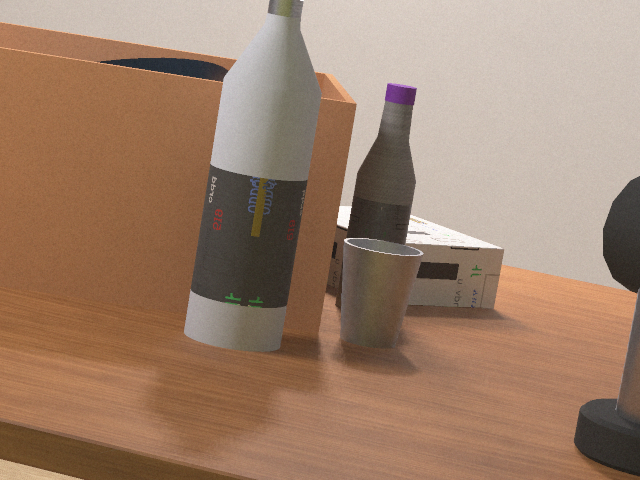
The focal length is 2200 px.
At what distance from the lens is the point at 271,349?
6.437 feet

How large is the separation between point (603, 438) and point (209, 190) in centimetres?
43.4

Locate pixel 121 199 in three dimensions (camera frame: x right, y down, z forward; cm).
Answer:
(-18.5, -3.8, 204.5)

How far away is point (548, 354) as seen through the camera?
2161mm

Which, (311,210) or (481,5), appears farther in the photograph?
(481,5)

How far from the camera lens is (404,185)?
2193mm

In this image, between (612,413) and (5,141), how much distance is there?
62.9 centimetres

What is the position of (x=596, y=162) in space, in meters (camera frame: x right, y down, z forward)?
(0.700, -0.196, 5.567)

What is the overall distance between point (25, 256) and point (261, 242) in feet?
0.829

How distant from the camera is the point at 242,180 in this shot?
1921mm

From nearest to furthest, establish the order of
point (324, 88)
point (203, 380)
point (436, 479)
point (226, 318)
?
point (436, 479) → point (203, 380) → point (226, 318) → point (324, 88)

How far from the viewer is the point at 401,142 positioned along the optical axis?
219.6cm

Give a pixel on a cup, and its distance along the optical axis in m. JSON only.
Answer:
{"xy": [376, 290], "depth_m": 2.036}

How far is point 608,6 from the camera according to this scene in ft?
18.070

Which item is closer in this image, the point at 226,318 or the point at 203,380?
the point at 203,380

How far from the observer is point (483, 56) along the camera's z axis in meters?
5.541

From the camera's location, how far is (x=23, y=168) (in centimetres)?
203.4

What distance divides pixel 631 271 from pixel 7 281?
61.5 cm
